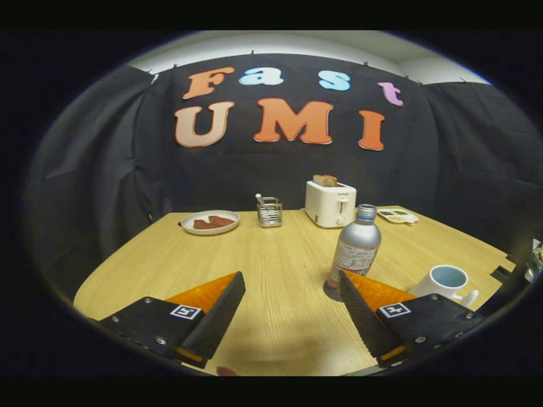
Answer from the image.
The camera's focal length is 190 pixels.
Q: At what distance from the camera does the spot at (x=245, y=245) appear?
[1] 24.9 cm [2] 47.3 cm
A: 2
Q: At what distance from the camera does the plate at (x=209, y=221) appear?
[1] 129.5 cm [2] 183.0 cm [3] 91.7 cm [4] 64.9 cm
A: 4
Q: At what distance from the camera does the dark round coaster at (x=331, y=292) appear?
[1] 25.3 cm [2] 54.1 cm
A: 1
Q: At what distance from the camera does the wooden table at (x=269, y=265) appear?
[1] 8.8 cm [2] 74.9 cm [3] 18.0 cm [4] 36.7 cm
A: 4
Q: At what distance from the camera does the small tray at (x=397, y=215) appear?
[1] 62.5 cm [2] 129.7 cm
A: 1
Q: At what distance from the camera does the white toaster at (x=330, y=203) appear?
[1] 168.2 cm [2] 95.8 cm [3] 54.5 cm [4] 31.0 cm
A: 3
